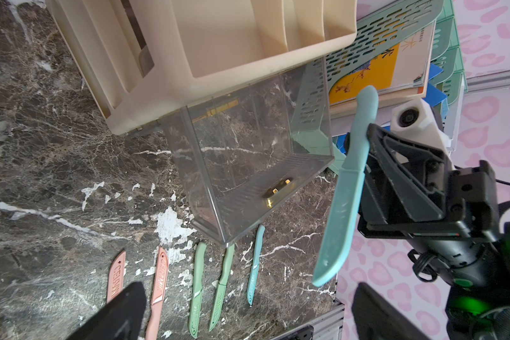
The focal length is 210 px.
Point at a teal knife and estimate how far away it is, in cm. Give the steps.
Pixel: (344, 195)
Edge pixels: (326, 282), (374, 87)
Span in the image = √((374 - 326)² + (282 - 87)²) = 201 px
Actual span ≈ 15.5 cm
Distance = focal length × actual span / span in the image = 210 × 15.5 / 201 = 16.2 cm
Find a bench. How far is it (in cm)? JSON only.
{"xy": [34, 168], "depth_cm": 25.5}
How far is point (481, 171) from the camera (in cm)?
16.9
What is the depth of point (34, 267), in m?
0.260
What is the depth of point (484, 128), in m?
0.607
